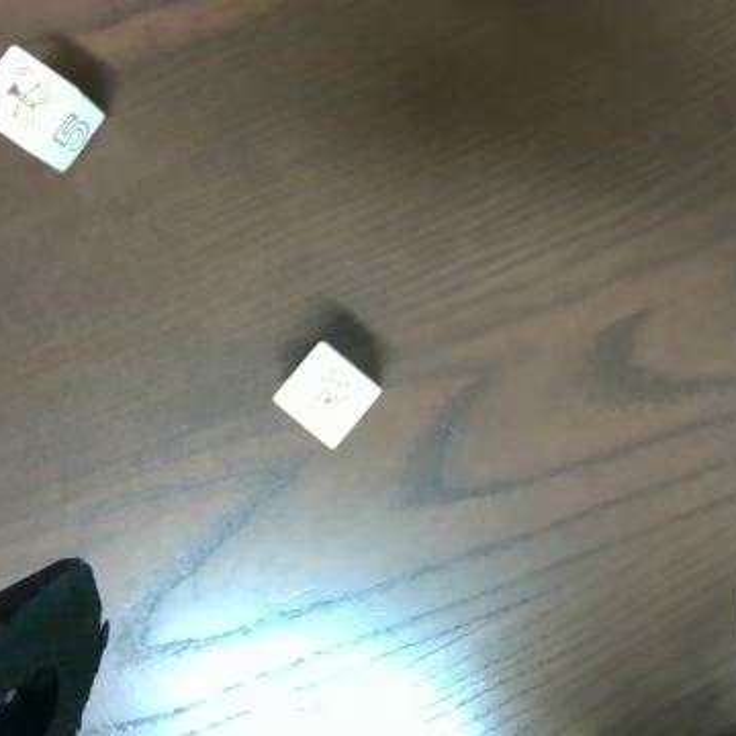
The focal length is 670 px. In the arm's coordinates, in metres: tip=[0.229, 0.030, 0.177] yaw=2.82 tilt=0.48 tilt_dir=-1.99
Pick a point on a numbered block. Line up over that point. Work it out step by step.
Numbered block: pixel (25, 103)
Going straight down, the gripper lands at: (391, 466)
Error right in the image ≈ -0.140 m
Error up in the image ≈ 0.139 m
Image right, in the arm's axes = (cos(yaw), sin(yaw)) = (cos(2.82), sin(2.82)) = (-0.949, 0.316)
Image up, in the arm's axes = (-sin(yaw), cos(yaw)) = (-0.316, -0.949)
Move = error right × image right + error up × image up = -0.140 × (-0.949, 0.316) + 0.139 × (-0.316, -0.949) = (0.089, -0.176) m
Goal = tip + move = (0.229, 0.030) + (0.089, -0.176) = (0.318, -0.146) m
Distance to move = √(0.089² + (-0.176)²) = 0.197 m
Already lined up (within 0.02 m)? 0.197 ≥ 0.02, so no
